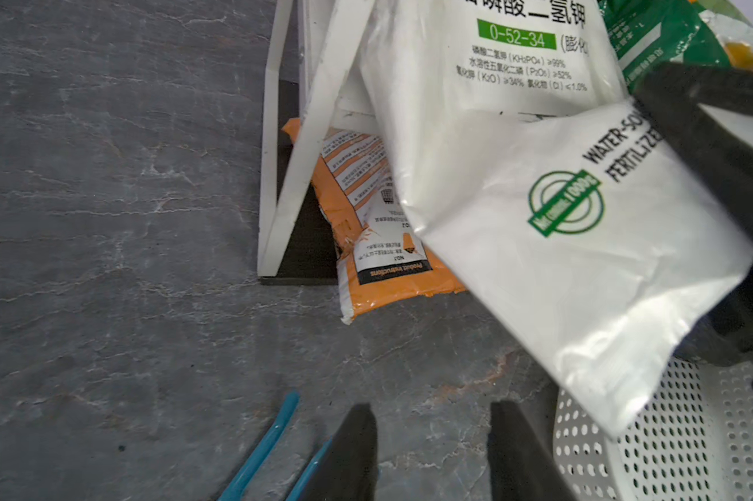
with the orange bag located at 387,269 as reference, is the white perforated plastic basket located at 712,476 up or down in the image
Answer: down
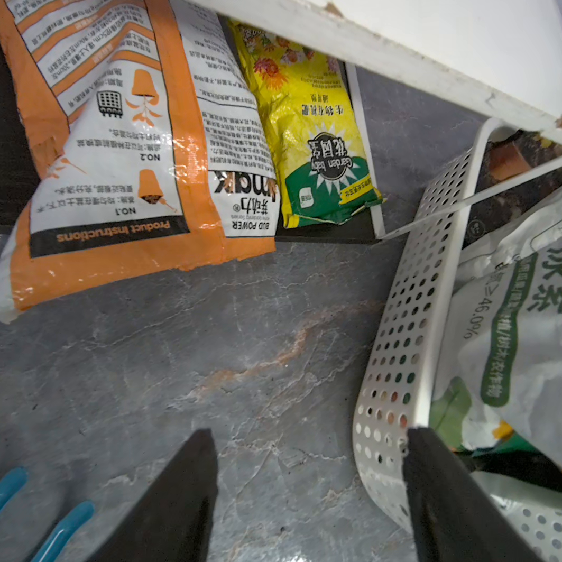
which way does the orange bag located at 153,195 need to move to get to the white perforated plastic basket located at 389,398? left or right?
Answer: right
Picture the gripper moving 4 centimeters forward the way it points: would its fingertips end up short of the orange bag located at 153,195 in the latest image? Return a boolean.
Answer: true
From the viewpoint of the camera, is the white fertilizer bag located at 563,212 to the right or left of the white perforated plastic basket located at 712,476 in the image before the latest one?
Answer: left
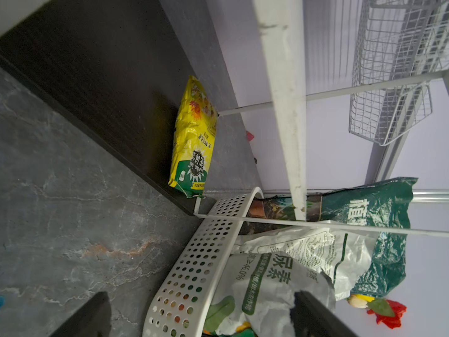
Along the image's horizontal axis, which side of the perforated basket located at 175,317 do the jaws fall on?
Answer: right
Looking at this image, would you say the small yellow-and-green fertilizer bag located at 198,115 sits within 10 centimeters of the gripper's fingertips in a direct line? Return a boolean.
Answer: false
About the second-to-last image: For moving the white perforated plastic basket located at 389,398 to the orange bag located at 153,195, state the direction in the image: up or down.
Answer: up
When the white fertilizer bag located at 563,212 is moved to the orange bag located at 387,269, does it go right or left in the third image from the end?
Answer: left
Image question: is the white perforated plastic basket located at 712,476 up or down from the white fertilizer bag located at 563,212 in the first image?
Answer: down
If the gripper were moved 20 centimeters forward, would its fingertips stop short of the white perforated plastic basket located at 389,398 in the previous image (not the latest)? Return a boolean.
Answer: false
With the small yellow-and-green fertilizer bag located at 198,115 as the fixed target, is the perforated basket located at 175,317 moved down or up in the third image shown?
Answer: up
